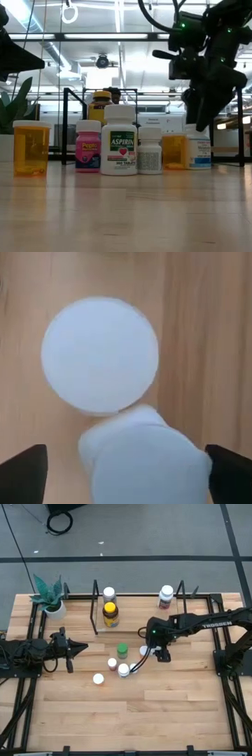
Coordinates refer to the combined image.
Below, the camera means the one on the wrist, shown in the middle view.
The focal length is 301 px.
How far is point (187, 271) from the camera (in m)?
0.18
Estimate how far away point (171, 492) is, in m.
0.09
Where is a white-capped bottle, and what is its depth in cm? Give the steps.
Location: (148, 485)
Opposite edges: (92, 503), (200, 449)
Apparent size = sqrt((200 - 92)**2 + (503 - 449)**2) = 121 px
Real size ~ 3.8 cm
Depth = focal length * real size / apparent size = 301 * 3.8 / 121 = 9.5 cm
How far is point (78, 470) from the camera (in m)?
0.18
